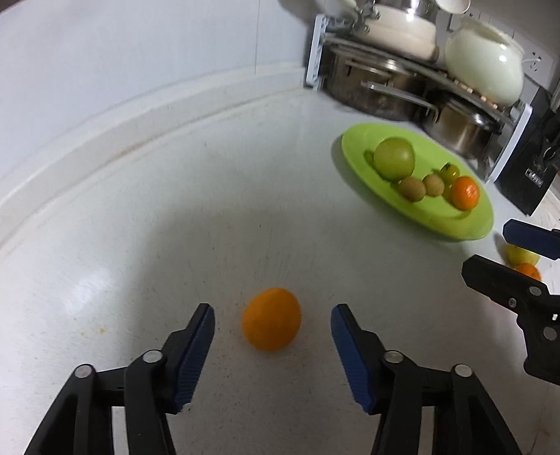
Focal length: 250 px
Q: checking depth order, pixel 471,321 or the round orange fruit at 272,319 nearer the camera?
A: round orange fruit at 272,319
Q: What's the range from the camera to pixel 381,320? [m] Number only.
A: 0.160
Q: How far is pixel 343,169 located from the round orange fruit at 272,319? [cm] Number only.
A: 20.0
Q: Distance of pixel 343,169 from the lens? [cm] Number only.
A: 27.4
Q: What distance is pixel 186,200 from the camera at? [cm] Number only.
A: 21.9
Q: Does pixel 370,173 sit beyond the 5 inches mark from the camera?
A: yes
